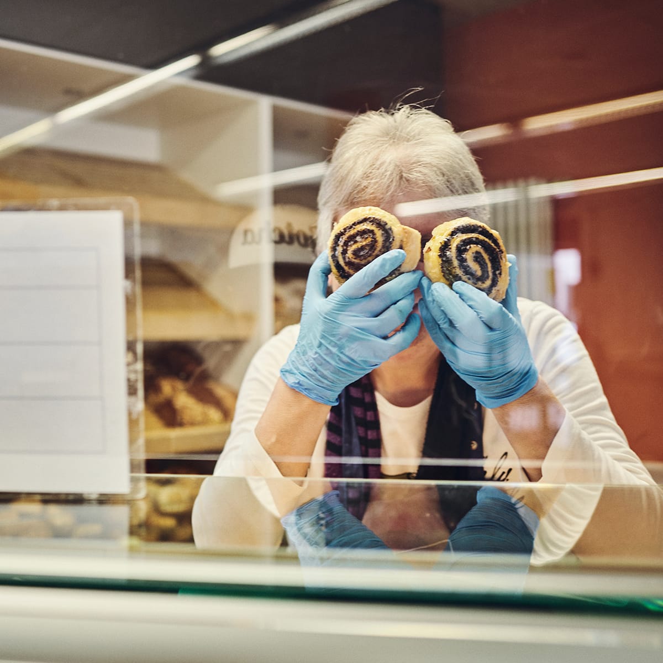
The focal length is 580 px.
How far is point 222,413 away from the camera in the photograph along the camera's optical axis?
97 cm

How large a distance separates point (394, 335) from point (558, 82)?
42 cm

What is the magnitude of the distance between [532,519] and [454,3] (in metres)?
0.68

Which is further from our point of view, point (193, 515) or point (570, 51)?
point (570, 51)

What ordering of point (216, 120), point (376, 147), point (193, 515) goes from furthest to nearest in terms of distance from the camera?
point (216, 120), point (376, 147), point (193, 515)

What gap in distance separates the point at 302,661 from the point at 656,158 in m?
0.72

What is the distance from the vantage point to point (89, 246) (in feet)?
2.89

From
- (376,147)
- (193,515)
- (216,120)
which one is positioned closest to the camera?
(193,515)

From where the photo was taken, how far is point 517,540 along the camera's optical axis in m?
0.55

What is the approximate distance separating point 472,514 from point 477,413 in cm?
19

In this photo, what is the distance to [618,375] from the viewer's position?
760 millimetres

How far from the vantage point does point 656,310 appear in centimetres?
78

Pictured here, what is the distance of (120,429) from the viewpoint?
87 cm

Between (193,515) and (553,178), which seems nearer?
(193,515)

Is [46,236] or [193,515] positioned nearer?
[193,515]

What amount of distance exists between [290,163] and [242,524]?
1.77ft

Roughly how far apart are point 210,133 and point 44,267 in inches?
16.0

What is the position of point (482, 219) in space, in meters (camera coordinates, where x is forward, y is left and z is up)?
(0.74, -0.19, 0.14)

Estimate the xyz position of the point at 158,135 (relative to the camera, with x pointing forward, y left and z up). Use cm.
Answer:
(113, 34, 38)

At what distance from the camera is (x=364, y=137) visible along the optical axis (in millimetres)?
784

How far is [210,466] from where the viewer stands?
35.8 inches

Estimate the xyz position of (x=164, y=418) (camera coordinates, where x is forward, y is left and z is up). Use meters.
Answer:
(0.98, 0.28, -0.15)

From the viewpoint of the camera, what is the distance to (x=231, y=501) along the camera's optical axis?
27.6 inches
